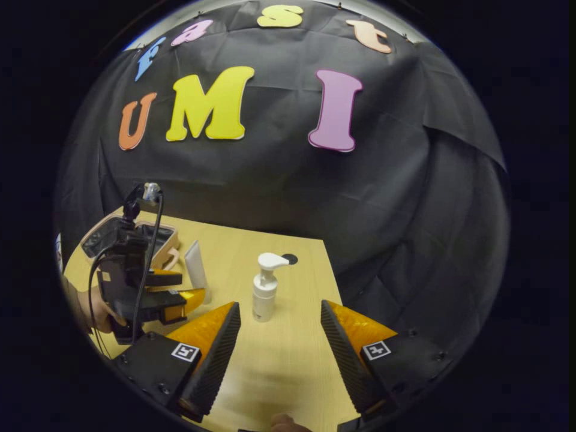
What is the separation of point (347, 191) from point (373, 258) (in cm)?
40.4

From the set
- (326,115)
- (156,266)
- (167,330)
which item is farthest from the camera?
(326,115)

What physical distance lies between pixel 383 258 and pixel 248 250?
0.643 m

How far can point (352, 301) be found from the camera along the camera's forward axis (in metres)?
0.994

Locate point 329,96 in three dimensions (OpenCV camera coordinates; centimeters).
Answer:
(15.0, -48.8, 57.2)

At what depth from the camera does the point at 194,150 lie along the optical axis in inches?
26.29

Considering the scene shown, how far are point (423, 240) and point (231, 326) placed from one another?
0.861 m

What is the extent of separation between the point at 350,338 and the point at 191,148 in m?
0.805

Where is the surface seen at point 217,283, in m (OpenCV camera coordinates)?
(-0.197, 0.212, 0.498)

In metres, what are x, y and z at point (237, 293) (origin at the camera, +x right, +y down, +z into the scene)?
(-0.133, 0.232, 0.478)

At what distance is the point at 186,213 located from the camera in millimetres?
771

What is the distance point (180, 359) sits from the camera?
0.053 m

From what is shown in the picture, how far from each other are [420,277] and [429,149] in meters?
0.631

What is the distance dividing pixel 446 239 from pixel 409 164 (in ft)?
1.235

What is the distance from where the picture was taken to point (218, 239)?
710 mm

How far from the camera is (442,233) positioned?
0.617 meters

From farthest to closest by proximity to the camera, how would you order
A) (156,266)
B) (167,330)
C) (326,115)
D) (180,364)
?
(326,115) → (156,266) → (167,330) → (180,364)

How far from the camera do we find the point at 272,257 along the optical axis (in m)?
0.347

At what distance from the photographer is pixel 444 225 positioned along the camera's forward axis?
0.610 metres

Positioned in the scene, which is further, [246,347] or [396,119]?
[396,119]

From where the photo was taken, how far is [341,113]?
1.968ft

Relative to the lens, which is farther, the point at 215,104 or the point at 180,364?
the point at 215,104

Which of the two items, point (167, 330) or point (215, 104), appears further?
point (215, 104)
